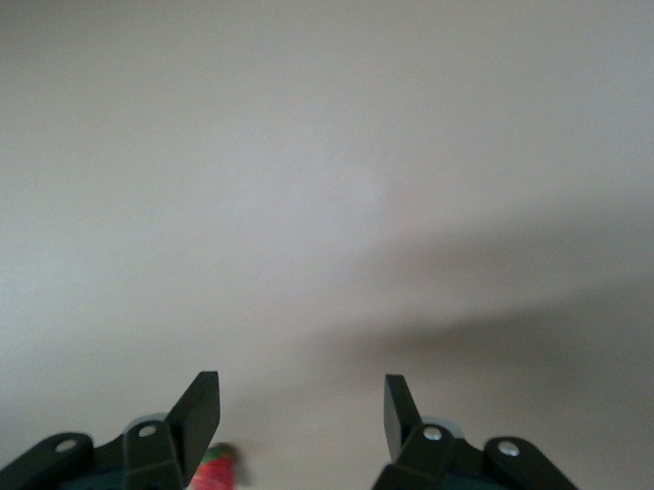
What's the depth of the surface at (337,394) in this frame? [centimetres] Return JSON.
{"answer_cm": 28}
